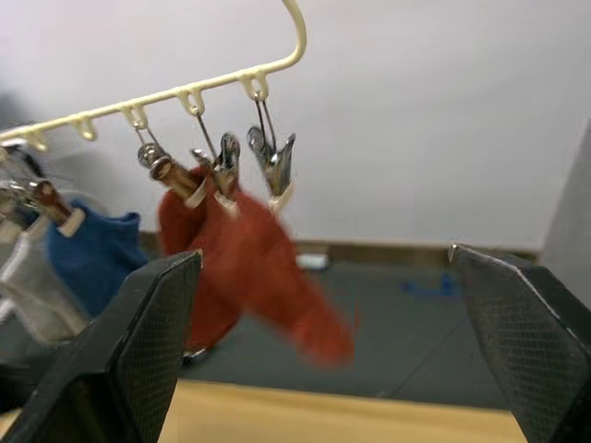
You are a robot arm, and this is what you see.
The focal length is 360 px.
Measured from the camera, pixel <512, 404> is 7.6 cm away.
The distance between the lens and pixel <521, 264> is 8.0 cm.
Measured point to point, pixel <154, 349> and pixel <475, 281> are 7.8 cm apart.
For pixel <139, 416> versus the blue sock at <89, 254>, closer to the camera is pixel <139, 416>.
